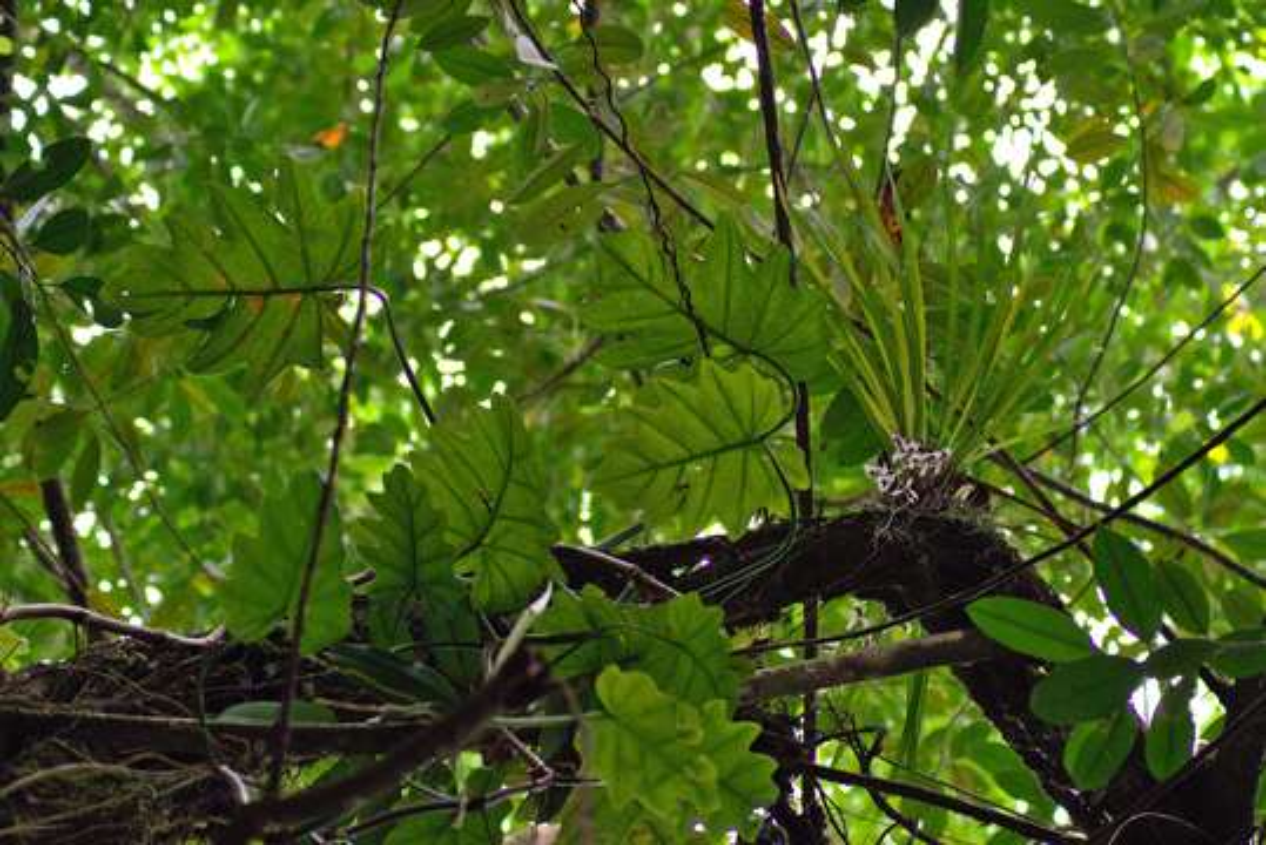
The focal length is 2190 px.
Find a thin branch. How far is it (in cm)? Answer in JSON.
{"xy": [1046, 552], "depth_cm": 192.8}
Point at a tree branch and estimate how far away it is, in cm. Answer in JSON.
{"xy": [870, 665], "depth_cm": 201.5}
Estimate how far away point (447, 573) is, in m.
1.955
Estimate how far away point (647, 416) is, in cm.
202.8
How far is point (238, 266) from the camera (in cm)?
213.3
